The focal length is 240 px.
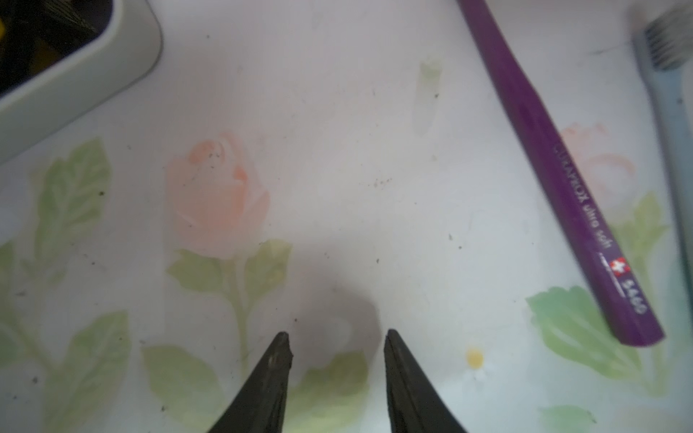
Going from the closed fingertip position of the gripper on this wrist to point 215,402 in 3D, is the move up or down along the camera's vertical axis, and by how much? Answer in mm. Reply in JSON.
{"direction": "down", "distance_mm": 28}

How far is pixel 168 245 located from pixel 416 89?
125 mm

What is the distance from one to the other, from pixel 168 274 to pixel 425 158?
121mm

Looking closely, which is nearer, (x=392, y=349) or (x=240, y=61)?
(x=392, y=349)

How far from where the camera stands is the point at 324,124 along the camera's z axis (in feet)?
0.346

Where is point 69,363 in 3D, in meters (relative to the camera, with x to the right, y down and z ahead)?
(-0.117, 0.063, 0.106)

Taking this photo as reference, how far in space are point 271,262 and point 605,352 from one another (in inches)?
5.78

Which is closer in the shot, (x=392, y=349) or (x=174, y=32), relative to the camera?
(x=392, y=349)

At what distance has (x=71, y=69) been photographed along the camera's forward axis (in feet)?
0.294

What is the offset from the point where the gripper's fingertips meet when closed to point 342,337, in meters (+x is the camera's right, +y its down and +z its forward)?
(0.001, 0.001, 0.009)

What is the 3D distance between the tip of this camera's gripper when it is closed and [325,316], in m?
0.013

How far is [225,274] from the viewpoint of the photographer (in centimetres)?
10.5

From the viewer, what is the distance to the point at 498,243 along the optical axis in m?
0.104

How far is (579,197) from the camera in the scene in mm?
98

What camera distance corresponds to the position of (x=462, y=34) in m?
0.105

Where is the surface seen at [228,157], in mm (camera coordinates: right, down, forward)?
(-48, -21, 105)

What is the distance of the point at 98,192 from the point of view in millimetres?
106

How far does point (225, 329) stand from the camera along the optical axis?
0.345ft

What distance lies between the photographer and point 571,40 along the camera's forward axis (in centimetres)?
10.5

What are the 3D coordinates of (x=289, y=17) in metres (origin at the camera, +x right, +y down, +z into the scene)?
(-0.022, -0.079, 0.106)

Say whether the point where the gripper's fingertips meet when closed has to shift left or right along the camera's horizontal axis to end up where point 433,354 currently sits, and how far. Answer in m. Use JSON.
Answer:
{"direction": "right", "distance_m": 0.040}

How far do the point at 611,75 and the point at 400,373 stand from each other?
0.144 m

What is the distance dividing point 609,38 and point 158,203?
0.206 metres

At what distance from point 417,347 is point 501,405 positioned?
0.043 meters
